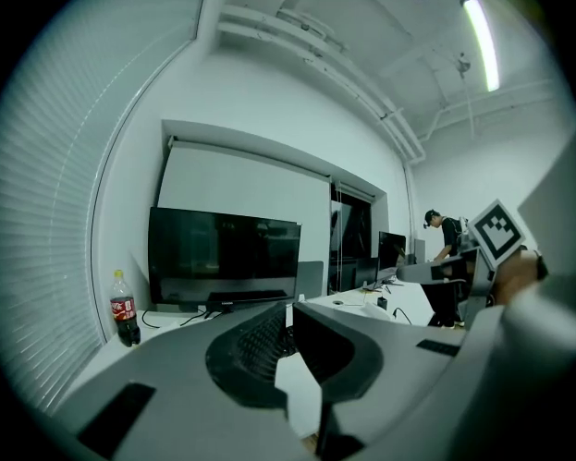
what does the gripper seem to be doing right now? nothing clear yet, just facing a desk
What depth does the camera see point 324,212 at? about 119.8 cm
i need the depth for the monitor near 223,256 about 50.9 cm
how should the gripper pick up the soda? grip it gently around the middle and keep it upright so it doesn't get squashed or shaken.
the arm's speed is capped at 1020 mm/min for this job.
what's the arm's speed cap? 1020 mm/min
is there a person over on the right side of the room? yes, someone in a dark cap and dark top is over there.
